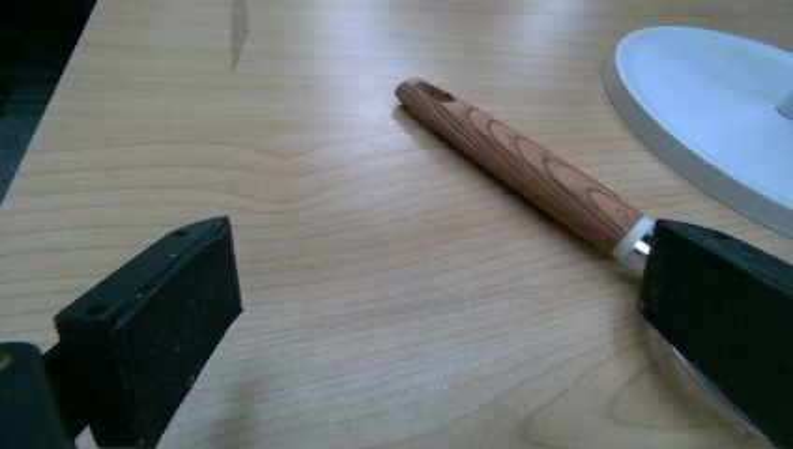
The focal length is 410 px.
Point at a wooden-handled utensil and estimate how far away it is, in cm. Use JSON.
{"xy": [522, 169], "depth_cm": 16.0}
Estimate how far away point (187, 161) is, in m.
0.156
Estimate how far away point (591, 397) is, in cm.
11.8
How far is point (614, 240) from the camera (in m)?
0.142
